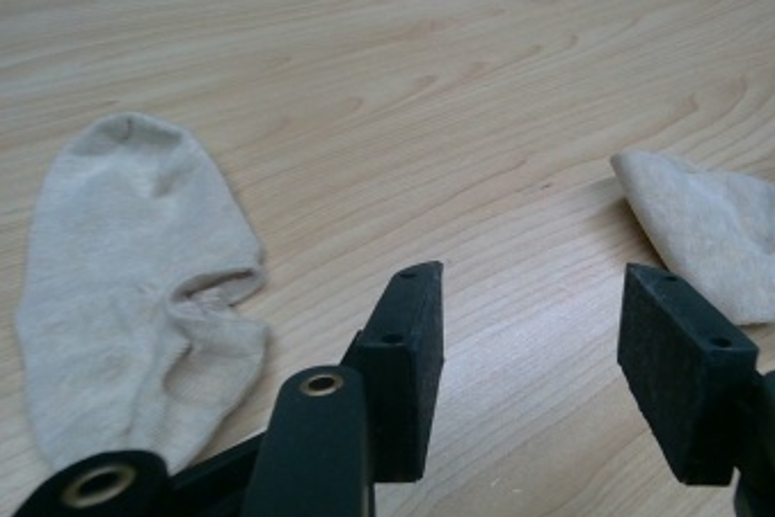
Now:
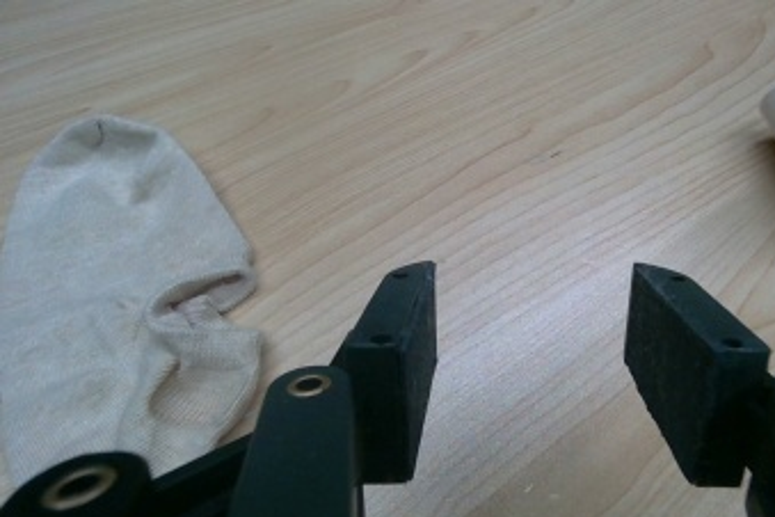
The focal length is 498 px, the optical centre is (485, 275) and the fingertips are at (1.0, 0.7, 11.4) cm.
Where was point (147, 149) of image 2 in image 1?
[171, 148]
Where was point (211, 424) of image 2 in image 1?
[218, 403]
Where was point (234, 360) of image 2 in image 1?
[242, 348]
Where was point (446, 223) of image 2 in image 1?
[442, 240]
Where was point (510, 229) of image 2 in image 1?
[499, 251]
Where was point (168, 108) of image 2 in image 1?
[190, 108]
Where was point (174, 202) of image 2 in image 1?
[194, 199]
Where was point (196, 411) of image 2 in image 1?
[204, 391]
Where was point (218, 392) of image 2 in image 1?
[225, 376]
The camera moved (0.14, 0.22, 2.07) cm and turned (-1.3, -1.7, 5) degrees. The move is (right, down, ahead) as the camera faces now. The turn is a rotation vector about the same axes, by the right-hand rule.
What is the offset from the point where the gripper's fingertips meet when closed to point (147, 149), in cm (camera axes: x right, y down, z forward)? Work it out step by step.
Match in image 1: (171, 148)
Lens distortion: small
With the camera's turn undone = (171, 148) rotated by (1.3, 1.7, -5) degrees = (180, 165)
Parallax in x = 180 - 147 = 33 px
Pixels from centre = 180 - 485 = -305 px
Depth = (focal length * move right - pixels from centre * move ahead) / parallax = (498 * 0.14 - (-305) * 2.07) / 33 = (69.72 - (-631.35)) / 33 = 701.07 / 33 = 21.2 cm
Right of the camera = (x - centre x) * depth / focal length = (147 - 485) * 21.2 / 498 = -14.4 cm
Down from the camera = (y - centre y) * depth / focal length = (149 - 275) * 21.2 / 498 = -5.4 cm
Offset = (right, down, depth) - fingertips = (-14.4, -5.4, 21.2) - (1.0, 0.7, 11.4) = (-15.4, -6.1, 9.8) cm
Between the fingers? no
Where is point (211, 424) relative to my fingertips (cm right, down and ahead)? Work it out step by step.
Match in image 1: (218, 403)
Lens distortion: small
With the camera's turn undone = (218, 403) rotated by (1.3, 1.7, -5) degrees = (250, 411)
Parallax in x = 250 - 211 = 39 px
Pixels from centre = 250 - 485 = -235 px
Depth = (focal length * move right - pixels from centre * move ahead) / parallax = (498 * 0.14 - (-235) * 2.07) / 39 = (69.72 - (-486.45)) / 39 = 556.17 / 39 = 14.3 cm
Right of the camera = (x - centre x) * depth / focal length = (211 - 485) * 14.3 / 498 = -7.9 cm
Down from the camera = (y - centre y) * depth / focal length = (424 - 275) * 14.3 / 498 = 4.3 cm
Offset = (right, down, depth) - fingertips = (-7.9, 4.3, 14.3) - (1.0, 0.7, 11.4) = (-8.9, 3.6, 2.9) cm
Between the fingers? no
